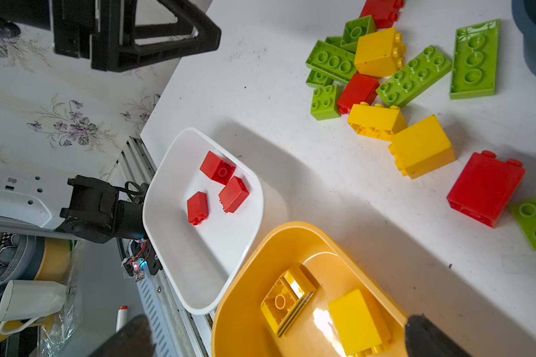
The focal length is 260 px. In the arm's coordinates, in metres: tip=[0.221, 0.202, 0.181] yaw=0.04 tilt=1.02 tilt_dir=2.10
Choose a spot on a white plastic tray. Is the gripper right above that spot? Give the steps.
White plastic tray: at (202, 253)
Spot straight below the gripper: (398, 305)
Offset right in the image: about -0.264 m
Offset up in the image: about 0.062 m
Image right, in the arm's axes = (cos(yaw), sin(yaw)) = (cos(0.04), sin(0.04)) = (0.999, 0.040)
Image up, in the arm's axes = (-sin(yaw), cos(yaw)) = (-0.040, 0.999)
Move = offset right * image right + offset up * image up = -0.264 * (0.999, 0.040) + 0.062 * (-0.040, 0.999) = (-0.266, 0.051) m
Goal = tip + move = (0.221, 0.202) + (-0.266, 0.051) = (-0.045, 0.253) m
Length of the move = sqrt((-0.266)^2 + 0.051^2) = 0.271 m
Lined up (within 0.02 m)? 0.271 >= 0.02, so no
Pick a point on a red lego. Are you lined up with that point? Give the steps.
Red lego: at (490, 178)
Spot straight below the gripper: (398, 305)
Offset right in the image: about 0.082 m
Offset up in the image: about 0.079 m
Image right, in the arm's axes = (cos(yaw), sin(yaw)) = (cos(0.04), sin(0.04)) = (0.999, 0.040)
Image up, in the arm's axes = (-sin(yaw), cos(yaw)) = (-0.040, 0.999)
Move = offset right * image right + offset up * image up = 0.082 * (0.999, 0.040) + 0.079 * (-0.040, 0.999) = (0.079, 0.082) m
Goal = tip + move = (0.221, 0.202) + (0.079, 0.082) = (0.300, 0.284) m
Length of the move = sqrt(0.079^2 + 0.082^2) = 0.114 m
Lined up (within 0.02 m)? 0.114 >= 0.02, so no
